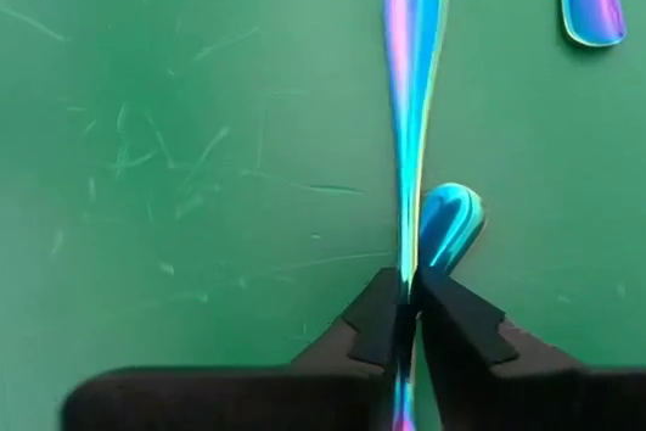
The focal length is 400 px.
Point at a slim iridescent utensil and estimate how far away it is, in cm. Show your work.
Position in the image: (594, 22)
Opposite edges: (563, 20), (623, 20)
Apparent size = 623 - 563 = 60 px
Physical size ≈ 1.7 cm
Depth = focal length × physical size / apparent size = 400 × 1.7 / 60 = 11.3 cm
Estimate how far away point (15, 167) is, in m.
0.106
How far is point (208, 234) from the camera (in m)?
0.103
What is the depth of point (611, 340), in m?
0.099
